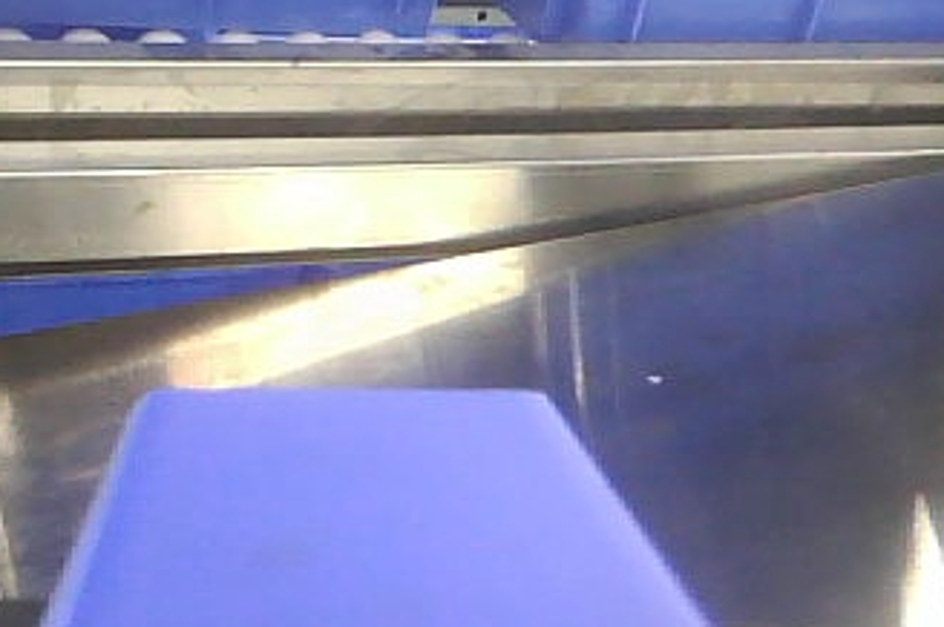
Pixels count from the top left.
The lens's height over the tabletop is 33 cm.
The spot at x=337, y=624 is 26 cm above the tabletop.
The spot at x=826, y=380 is 0 cm above the tabletop.
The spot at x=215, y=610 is 26 cm above the tabletop.
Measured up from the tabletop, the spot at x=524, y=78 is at 5 cm.
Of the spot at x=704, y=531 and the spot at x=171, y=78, the spot at x=704, y=531 is lower.
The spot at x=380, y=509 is 26 cm above the tabletop.
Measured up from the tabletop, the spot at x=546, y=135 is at 3 cm.
